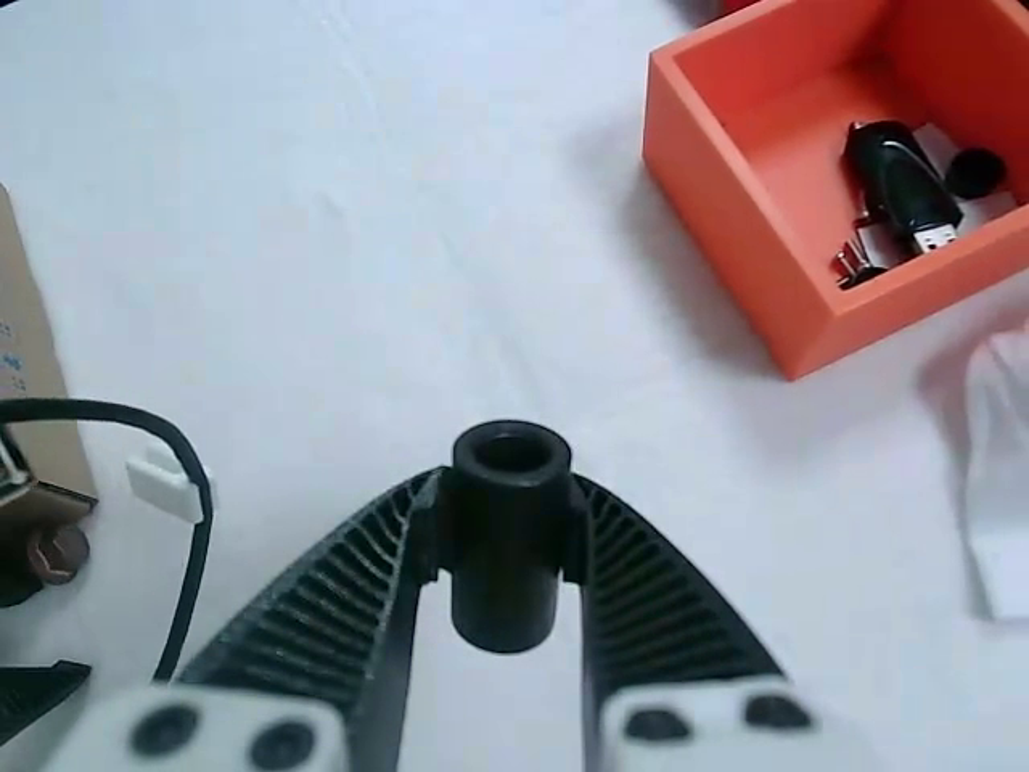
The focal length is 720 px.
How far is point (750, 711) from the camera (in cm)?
7.6
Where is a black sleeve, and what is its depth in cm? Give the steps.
Location: (507, 581)
Endpoints: (513, 420), (513, 653)
Size in the image = 653 − 420 = 233 px
True size ≈ 4.4 cm
Depth = focal length × true size / size in the image = 720 × 4.4 / 233 = 13.6 cm
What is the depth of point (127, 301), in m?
0.273
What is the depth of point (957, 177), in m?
0.245
